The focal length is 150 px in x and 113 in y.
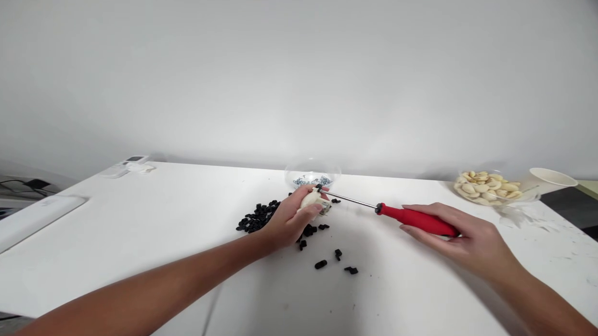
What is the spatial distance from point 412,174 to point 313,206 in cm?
43.9

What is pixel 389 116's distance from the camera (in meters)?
0.465

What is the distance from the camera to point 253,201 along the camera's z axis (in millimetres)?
370

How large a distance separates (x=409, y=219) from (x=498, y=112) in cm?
56.4

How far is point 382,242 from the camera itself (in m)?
0.272

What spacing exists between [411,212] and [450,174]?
0.425 metres

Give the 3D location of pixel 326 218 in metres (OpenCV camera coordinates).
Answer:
(0.060, 0.143, 0.321)

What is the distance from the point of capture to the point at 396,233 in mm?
284

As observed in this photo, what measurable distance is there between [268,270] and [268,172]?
29.8 cm

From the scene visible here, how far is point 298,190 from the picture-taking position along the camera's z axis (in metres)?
0.273

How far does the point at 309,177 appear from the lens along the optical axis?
428 millimetres

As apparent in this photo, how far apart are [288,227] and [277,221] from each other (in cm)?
2.7

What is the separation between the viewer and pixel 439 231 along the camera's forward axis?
204mm

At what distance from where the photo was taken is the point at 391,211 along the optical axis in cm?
22.5

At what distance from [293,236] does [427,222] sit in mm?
201

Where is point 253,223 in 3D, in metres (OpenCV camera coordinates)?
(-0.092, 0.152, 0.322)

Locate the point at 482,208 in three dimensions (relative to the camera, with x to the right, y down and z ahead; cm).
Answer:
(42.4, 12.4, 31.2)

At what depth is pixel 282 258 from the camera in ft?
0.877
